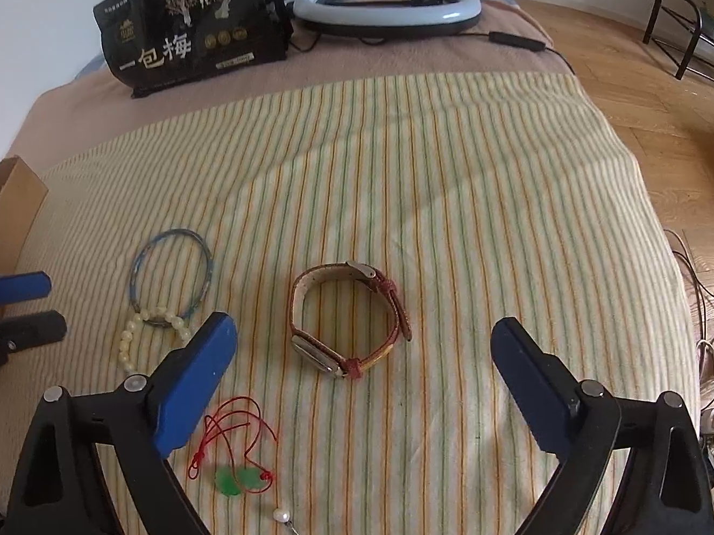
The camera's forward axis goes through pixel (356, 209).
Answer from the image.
Q1. What is the position of the looped red watch expressed in the camera frame? Axes: x right, y down, z forward. Answer in cm.
A1. -1.7, 6.3, 14.5

